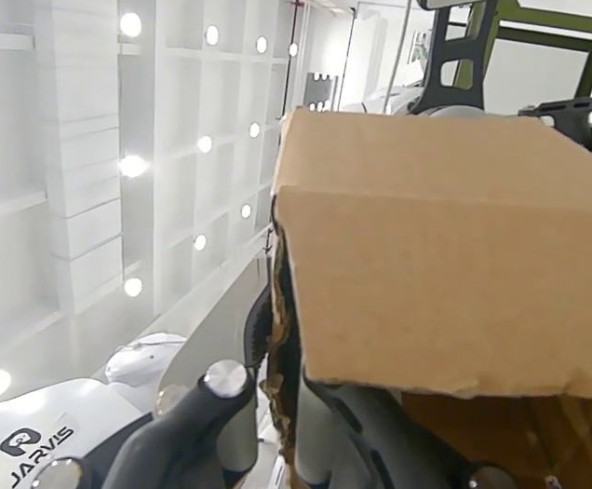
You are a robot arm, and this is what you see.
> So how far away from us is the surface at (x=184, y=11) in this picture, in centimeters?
406.4
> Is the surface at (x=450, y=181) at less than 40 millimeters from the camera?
no
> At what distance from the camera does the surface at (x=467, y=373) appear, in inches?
2.7
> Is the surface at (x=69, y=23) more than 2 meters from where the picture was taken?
yes
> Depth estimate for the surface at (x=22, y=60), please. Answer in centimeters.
336.6
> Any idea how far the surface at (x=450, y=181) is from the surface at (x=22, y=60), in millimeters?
4148
